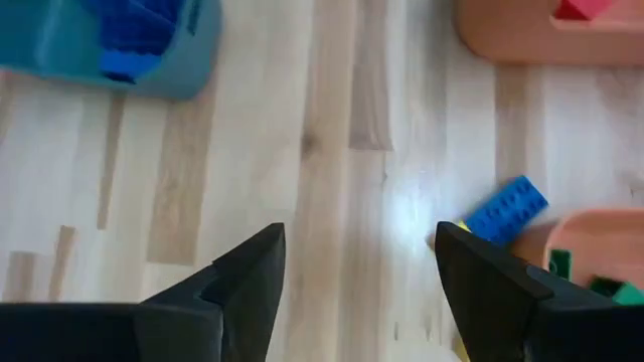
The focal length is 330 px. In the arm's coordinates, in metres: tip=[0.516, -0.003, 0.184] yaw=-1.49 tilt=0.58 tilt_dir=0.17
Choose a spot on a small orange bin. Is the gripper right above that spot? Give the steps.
Small orange bin: pixel (594, 246)
Going straight down, the gripper lands at: (350, 248)
Offset right in the image ≈ 0.203 m
Offset up in the image ≈ 0.001 m
Image right, in the arm's axes = (cos(yaw), sin(yaw)) = (cos(-1.49), sin(-1.49)) = (0.081, -0.997)
Image up, in the arm's axes = (-sin(yaw), cos(yaw)) = (0.997, 0.081)
Move = offset right × image right + offset up × image up = 0.203 × (0.081, -0.997) + 0.001 × (0.997, 0.081) = (0.017, -0.202) m
New position = tip + move = (0.516, -0.003) + (0.017, -0.202) = (0.533, -0.205) m
Distance to move = √(0.017² + (-0.202)²) = 0.203 m
Lined up (within 0.02 m)? 0.203 ≥ 0.02, so no
